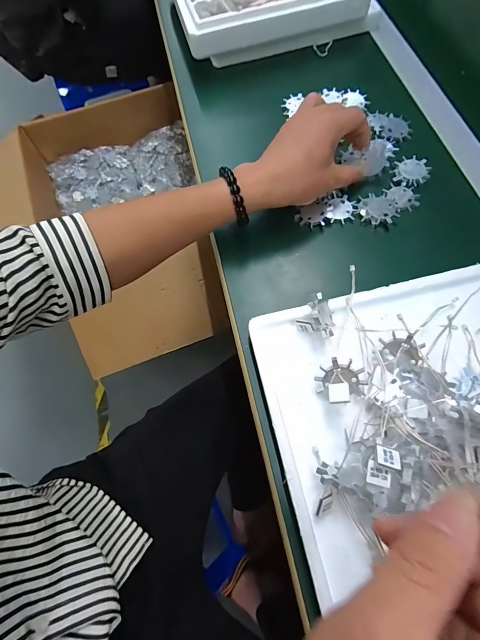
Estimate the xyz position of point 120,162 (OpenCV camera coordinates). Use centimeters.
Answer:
(-31.3, -41.4, 87.5)

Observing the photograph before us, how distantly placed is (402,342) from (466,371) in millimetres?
61

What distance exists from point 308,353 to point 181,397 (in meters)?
0.319

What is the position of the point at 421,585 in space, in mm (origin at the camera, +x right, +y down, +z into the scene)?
(62, 91, 114)

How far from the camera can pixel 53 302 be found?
0.311 m

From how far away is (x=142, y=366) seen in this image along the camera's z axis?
1.067m

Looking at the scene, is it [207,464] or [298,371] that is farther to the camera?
[207,464]

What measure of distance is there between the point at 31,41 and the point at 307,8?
2.774 feet

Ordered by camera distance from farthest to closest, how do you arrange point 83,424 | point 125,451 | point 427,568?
point 83,424 → point 125,451 → point 427,568

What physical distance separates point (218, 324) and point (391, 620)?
556 millimetres

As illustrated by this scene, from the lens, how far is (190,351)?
3.515 ft

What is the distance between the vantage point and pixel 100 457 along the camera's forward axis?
494 mm

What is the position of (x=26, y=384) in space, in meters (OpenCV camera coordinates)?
(-0.618, 0.187, 0.964)

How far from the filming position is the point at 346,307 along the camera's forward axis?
0.309 meters

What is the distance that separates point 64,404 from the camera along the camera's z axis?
3.295ft

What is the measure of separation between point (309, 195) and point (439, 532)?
0.293 m

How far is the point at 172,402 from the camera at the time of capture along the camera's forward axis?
555 millimetres

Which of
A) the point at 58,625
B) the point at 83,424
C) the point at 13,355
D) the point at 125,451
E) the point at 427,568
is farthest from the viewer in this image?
the point at 83,424

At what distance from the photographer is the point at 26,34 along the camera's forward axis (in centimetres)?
87.2

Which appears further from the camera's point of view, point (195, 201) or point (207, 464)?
point (207, 464)

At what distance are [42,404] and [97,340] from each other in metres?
0.531

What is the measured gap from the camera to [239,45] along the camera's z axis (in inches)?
18.11

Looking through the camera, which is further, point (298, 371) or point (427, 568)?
point (298, 371)
